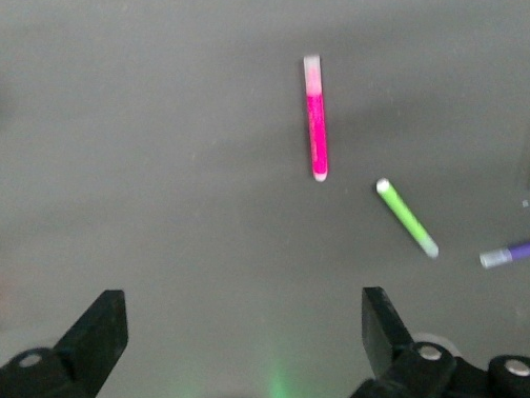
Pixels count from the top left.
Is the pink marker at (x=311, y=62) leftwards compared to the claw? nope
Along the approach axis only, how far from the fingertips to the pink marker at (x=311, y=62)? about 248 millimeters
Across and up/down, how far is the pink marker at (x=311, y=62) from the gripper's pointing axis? 49 millimeters right; 138 millimeters up
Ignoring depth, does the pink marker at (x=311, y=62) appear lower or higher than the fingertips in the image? higher
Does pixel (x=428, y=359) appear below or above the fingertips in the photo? below
